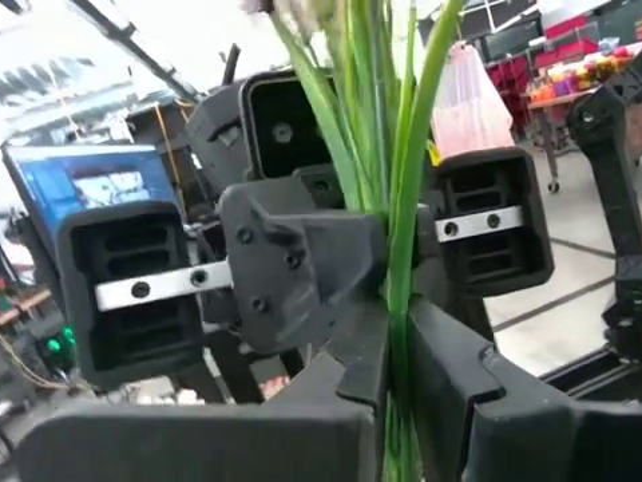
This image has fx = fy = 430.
nearer the camera, the point at (225, 122) or the point at (491, 113):
The point at (225, 122).
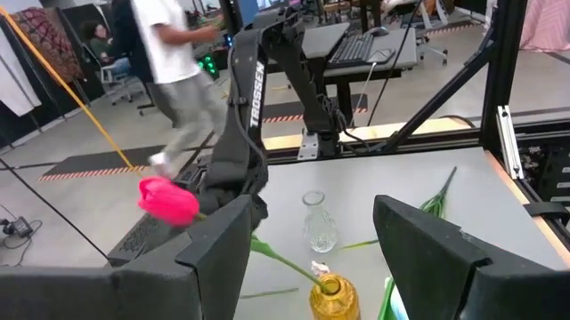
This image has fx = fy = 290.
nearer the camera, the point at (493, 100) or the point at (429, 87):
The point at (493, 100).
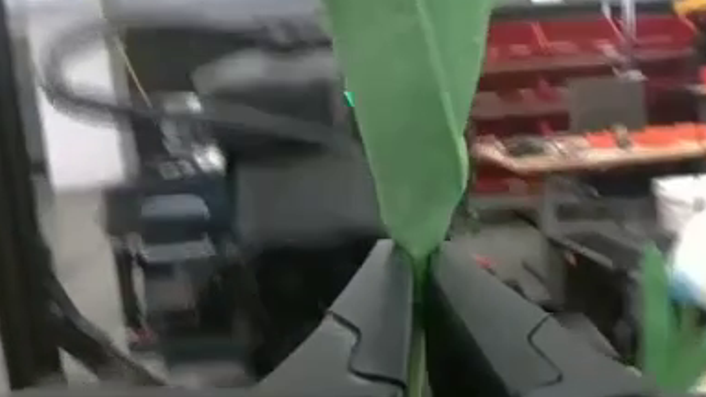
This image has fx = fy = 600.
nearer the camera, the point at (513, 68) or the point at (569, 283):
The point at (569, 283).
